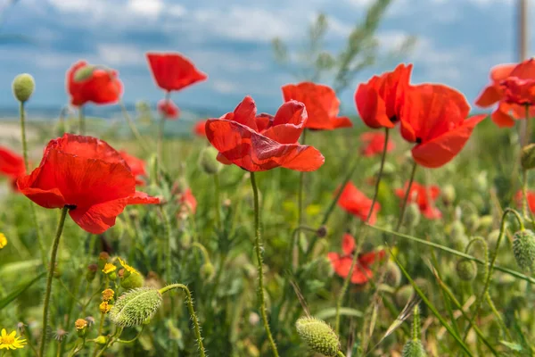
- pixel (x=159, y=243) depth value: 0.53 meters
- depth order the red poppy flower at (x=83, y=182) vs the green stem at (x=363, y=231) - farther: the green stem
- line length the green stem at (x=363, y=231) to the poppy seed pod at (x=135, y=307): 0.19 meters
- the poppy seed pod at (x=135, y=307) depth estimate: 0.33 meters
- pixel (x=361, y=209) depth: 0.63 meters
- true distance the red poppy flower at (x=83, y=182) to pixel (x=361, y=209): 0.31 meters
